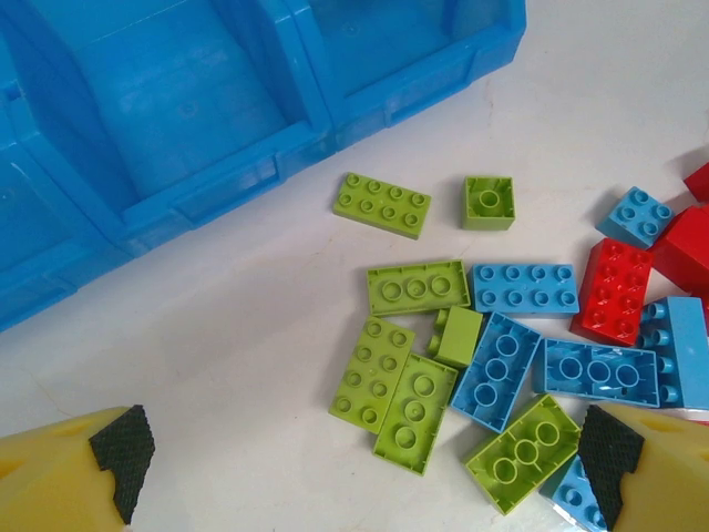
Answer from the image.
If the red lego located at column 612, row 296 should be pushed toward the blue brick located at column 489, row 387, do the fingers go on its left or right side in the camera image? -> Right
Pushing it toward the image centre, which direction does the blue brick located at column 489, row 387 go: right or left? -> Left
Which direction, right or left from the camera's perspective, does the red lego located at column 612, row 296 travel if someone pushes it directly away from the green brick located at column 424, row 388? -> Right
Reading the photo as a north-up map, which of the green brick located at column 424, row 388 or the red lego located at column 612, row 296 would you reach first when walking in from its northern edge? -> The red lego
